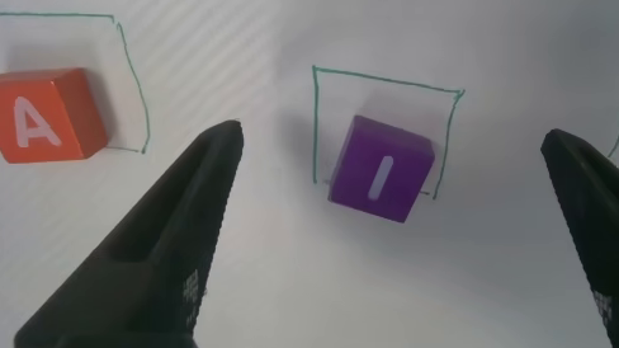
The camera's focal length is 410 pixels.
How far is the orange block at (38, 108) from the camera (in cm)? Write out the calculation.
Actual size: about 3.1 cm
Edge pixels: (36, 71), (42, 160)
Apparent size = sqrt((42 - 36)^2 + (160 - 71)^2) = 89 px
Depth = focal length * actual size / apparent size = 410 * 3.1 / 89 = 14.3 cm
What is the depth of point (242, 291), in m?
0.19
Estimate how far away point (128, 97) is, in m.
0.15
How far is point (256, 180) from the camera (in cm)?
16.2
